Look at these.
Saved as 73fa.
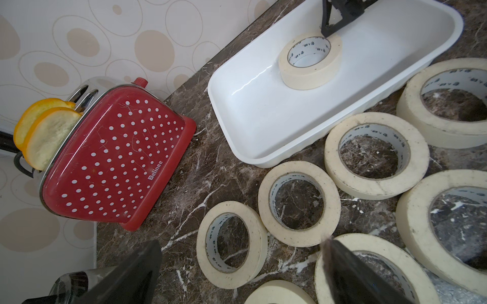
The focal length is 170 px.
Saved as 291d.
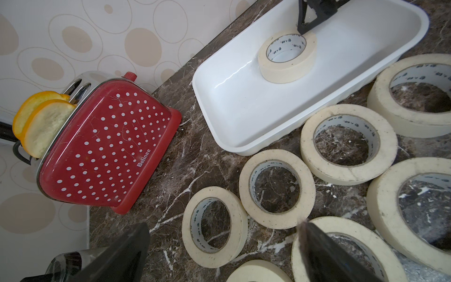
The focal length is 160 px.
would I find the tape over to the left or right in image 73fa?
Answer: right
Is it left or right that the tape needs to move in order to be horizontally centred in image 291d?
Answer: left
